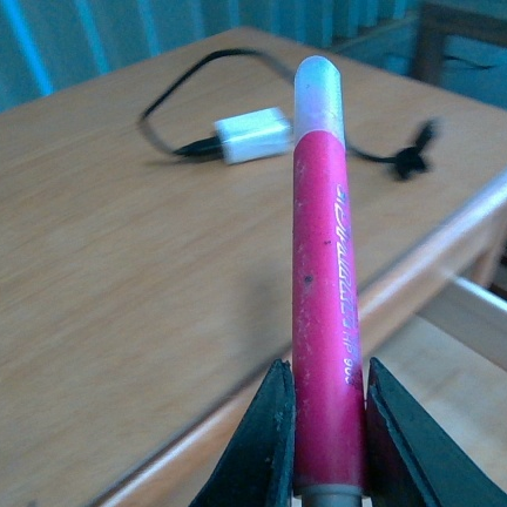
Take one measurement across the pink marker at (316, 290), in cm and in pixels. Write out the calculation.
Real size ≈ 1.5 cm
Opposite edges: (293, 290), (356, 290)
Apparent size = 356 − 293 = 63 px
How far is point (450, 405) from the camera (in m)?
0.419
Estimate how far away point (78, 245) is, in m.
0.291
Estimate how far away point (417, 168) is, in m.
0.315
